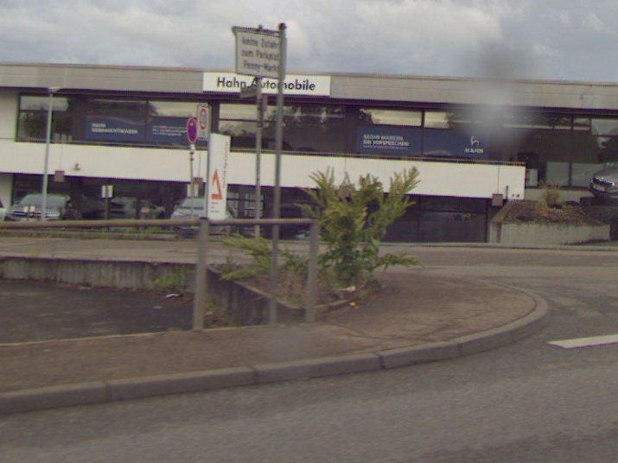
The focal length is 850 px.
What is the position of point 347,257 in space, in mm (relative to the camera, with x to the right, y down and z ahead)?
(446, 286, 10058)

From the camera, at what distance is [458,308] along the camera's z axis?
7.97 meters

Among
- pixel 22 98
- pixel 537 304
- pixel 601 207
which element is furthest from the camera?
pixel 22 98

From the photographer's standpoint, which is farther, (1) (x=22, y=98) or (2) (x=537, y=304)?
(1) (x=22, y=98)

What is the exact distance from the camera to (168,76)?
114 feet

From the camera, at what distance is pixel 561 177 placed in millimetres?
34585

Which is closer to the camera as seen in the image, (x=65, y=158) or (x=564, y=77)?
(x=564, y=77)

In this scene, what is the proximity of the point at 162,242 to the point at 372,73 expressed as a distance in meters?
17.7

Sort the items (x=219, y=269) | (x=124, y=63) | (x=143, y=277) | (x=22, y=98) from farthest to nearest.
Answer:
1. (x=22, y=98)
2. (x=124, y=63)
3. (x=143, y=277)
4. (x=219, y=269)

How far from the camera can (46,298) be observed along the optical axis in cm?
1130

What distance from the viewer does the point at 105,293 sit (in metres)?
11.9

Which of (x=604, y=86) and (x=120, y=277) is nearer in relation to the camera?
(x=120, y=277)

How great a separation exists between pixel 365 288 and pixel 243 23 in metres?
4.27

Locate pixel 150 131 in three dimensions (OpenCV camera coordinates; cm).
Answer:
(-688, -421, 3684)

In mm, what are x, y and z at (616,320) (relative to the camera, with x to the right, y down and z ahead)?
(2910, 800, 8170)

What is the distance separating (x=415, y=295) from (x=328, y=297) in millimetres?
1108

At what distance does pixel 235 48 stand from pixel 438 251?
6134mm

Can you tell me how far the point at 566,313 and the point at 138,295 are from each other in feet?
19.0

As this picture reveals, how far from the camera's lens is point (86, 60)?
116 ft

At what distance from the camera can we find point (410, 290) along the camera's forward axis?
9.14 metres

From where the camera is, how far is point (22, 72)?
35706mm

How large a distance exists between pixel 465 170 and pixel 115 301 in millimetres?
23902

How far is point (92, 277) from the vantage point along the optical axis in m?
13.0
